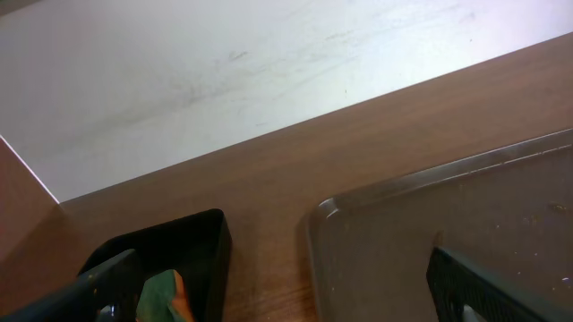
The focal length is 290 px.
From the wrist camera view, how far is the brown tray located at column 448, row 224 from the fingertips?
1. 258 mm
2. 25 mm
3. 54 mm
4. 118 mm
1
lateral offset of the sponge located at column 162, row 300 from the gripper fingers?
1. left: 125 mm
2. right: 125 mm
1
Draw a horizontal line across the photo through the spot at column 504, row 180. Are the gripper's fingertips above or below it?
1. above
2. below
2
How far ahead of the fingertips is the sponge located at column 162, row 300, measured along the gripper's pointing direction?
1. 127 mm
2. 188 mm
1
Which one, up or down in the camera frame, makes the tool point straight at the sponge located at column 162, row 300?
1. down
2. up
1
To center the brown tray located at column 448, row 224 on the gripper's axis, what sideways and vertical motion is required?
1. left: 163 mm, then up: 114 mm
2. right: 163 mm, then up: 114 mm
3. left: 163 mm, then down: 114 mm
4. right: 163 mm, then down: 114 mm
4
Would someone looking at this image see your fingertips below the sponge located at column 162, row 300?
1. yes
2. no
2
